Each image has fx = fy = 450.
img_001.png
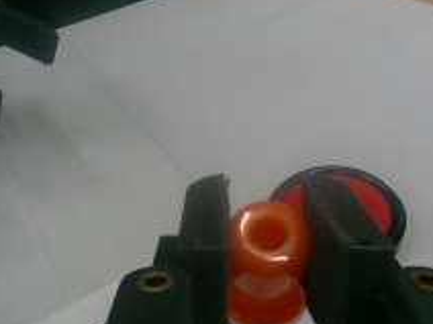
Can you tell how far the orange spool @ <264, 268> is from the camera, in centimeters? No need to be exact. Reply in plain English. Around 9 centimetres.
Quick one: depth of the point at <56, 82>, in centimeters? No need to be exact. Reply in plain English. Roughly 40 centimetres from the viewpoint.
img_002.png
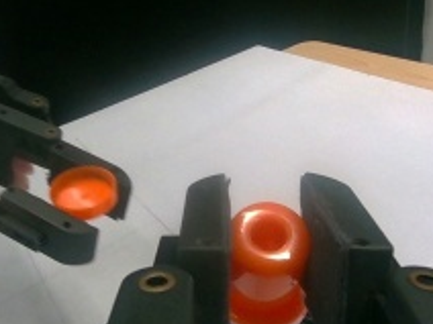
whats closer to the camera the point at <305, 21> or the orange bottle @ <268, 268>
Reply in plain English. The orange bottle @ <268, 268>, by the look of it.
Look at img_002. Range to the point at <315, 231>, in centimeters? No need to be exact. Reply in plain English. Its depth is about 9 centimetres.
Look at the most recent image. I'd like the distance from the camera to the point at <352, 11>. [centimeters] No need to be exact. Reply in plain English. 112 centimetres, roughly.
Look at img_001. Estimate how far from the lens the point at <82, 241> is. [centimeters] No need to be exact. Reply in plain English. Approximately 25 centimetres.
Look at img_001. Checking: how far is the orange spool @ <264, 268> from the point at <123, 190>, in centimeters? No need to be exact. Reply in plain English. Estimated: 20 centimetres.
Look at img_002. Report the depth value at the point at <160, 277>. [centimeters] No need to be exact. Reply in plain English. Roughly 7 centimetres.
